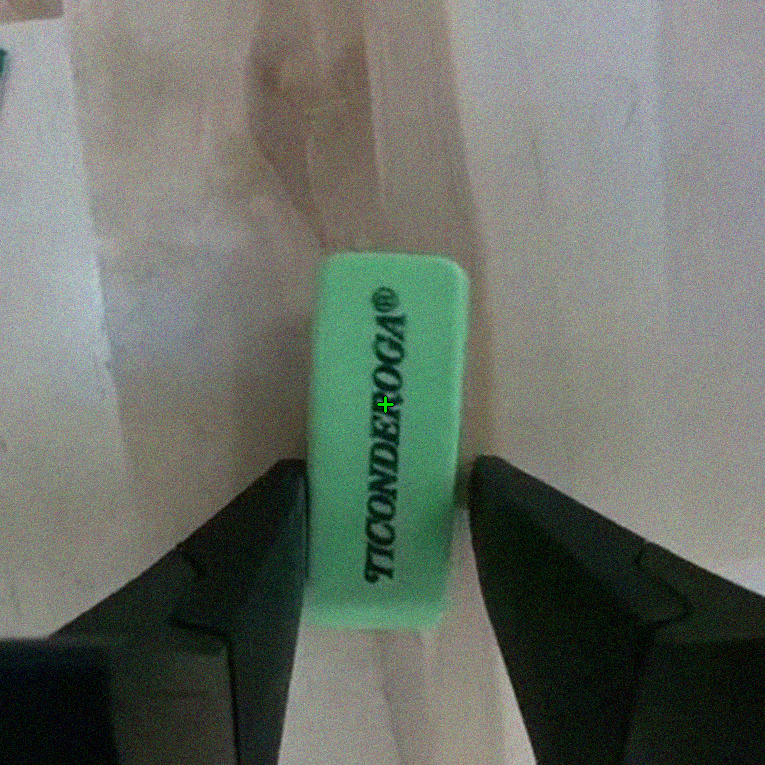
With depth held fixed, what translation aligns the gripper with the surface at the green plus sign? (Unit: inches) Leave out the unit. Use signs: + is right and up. (-0.1, +0.7)
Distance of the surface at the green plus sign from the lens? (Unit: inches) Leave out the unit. 3.9
